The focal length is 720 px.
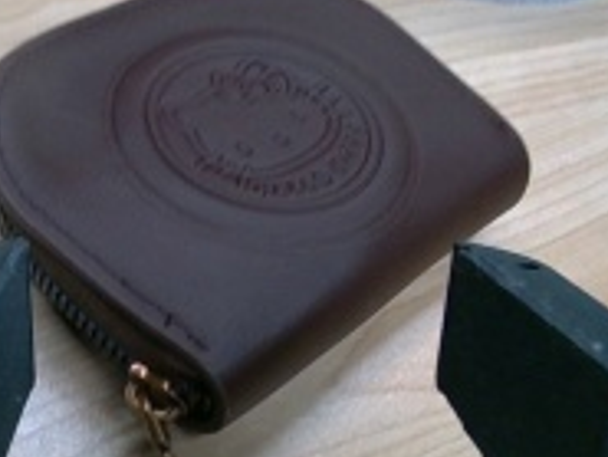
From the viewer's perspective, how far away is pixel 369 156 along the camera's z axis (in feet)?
0.491

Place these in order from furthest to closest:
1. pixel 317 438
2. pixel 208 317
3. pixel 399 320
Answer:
1. pixel 399 320
2. pixel 317 438
3. pixel 208 317

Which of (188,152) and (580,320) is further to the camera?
(188,152)

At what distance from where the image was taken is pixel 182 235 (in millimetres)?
124

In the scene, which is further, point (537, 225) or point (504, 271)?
point (537, 225)

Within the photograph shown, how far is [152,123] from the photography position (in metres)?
0.136

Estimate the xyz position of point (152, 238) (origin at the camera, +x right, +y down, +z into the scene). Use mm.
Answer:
(-26, 2, 122)

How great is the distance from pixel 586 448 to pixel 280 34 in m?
0.114

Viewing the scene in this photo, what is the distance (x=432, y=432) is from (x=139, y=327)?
0.219 feet

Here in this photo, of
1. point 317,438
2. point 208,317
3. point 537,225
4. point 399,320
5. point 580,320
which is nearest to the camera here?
point 580,320

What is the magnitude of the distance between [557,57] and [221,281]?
0.175m

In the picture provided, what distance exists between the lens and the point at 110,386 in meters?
0.130

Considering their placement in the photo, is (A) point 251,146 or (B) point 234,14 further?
(B) point 234,14

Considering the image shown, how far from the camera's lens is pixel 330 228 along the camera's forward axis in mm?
136

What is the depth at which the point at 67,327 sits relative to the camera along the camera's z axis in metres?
0.134

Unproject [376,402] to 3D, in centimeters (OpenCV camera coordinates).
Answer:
(1.4, 3.5, 14.8)

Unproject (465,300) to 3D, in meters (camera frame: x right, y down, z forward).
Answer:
(0.021, 0.010, 0.100)

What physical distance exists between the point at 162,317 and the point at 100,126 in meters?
0.042

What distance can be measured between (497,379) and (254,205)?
0.186 feet

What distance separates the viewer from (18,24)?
18.4cm

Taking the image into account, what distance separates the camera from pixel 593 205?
20.9 cm

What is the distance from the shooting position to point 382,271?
13.8cm

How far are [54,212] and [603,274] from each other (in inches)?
5.43
